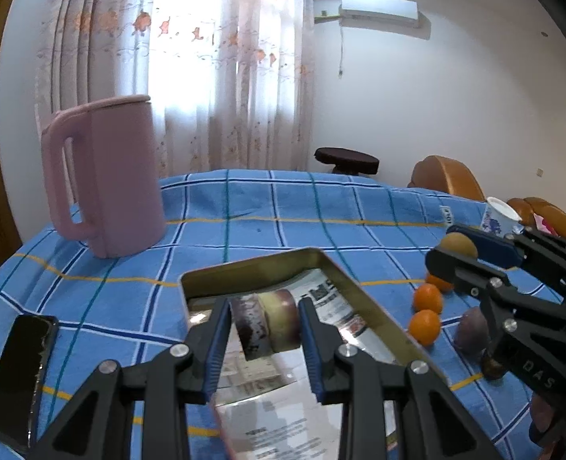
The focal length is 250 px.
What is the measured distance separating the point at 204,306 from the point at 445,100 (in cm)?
275.1

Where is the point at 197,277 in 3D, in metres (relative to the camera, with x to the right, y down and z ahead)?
(-0.079, 0.043, 0.213)

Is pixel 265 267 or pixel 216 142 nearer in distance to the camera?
pixel 265 267

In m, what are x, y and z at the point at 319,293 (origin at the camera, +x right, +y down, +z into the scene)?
(0.040, 0.067, 0.251)

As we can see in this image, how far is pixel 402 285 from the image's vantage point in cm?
28.2

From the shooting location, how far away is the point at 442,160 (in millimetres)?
1337

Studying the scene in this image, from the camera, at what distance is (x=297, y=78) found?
193.1 centimetres

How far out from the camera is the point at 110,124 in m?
0.216

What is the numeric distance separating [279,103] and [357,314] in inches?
80.78

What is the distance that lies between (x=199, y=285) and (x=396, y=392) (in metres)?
0.197

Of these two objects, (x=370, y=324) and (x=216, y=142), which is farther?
(x=216, y=142)

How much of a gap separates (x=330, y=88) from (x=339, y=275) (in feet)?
8.520

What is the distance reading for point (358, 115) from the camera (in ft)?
7.481

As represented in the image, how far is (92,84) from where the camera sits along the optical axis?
54.9cm

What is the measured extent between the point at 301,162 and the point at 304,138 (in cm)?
26.1

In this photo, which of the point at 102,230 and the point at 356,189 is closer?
the point at 102,230

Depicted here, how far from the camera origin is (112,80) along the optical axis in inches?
23.76

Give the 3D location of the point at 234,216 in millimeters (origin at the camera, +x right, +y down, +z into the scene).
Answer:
(-81, -22, 396)

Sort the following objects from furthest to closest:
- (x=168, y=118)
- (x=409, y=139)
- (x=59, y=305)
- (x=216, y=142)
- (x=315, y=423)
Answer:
1. (x=409, y=139)
2. (x=216, y=142)
3. (x=168, y=118)
4. (x=59, y=305)
5. (x=315, y=423)

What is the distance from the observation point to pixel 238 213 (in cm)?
39.9

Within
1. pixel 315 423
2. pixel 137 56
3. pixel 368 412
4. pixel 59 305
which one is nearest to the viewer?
pixel 368 412

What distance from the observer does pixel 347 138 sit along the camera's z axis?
242.7cm

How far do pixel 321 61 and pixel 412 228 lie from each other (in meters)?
2.487
